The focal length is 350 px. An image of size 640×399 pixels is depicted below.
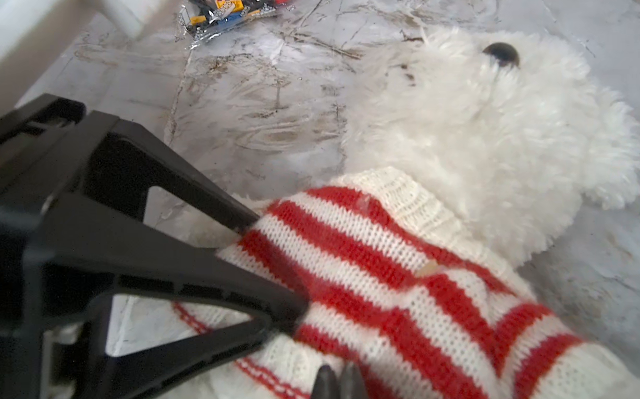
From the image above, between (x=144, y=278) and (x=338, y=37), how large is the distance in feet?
0.928

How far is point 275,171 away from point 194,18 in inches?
7.80

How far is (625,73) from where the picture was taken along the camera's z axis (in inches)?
9.13

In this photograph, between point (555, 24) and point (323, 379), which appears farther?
point (555, 24)

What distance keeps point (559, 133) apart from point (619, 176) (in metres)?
0.034

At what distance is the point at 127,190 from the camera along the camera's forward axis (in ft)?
0.446

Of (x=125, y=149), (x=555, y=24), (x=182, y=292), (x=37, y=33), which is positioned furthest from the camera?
(x=555, y=24)

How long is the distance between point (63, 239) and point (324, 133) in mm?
203

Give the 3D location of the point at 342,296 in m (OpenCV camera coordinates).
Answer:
(0.008, 0.030, 0.119)

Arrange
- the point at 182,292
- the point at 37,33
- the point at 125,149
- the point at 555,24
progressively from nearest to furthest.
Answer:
the point at 37,33 < the point at 182,292 < the point at 125,149 < the point at 555,24

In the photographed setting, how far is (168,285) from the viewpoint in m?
0.098

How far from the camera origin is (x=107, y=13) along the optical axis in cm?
8.0

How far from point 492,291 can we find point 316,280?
0.191ft

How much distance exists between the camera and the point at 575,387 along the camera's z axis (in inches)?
3.73

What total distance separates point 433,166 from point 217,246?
0.311ft

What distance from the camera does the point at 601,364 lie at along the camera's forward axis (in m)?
0.097

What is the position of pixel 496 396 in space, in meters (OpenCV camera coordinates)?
(0.050, 0.052, 0.099)

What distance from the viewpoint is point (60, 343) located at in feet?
0.300

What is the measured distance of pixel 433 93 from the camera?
13.6cm

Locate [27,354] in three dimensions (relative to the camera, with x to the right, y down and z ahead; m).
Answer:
(-0.063, 0.031, 0.082)

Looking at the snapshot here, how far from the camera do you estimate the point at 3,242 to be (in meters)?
0.080

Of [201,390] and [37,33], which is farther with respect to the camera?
[201,390]
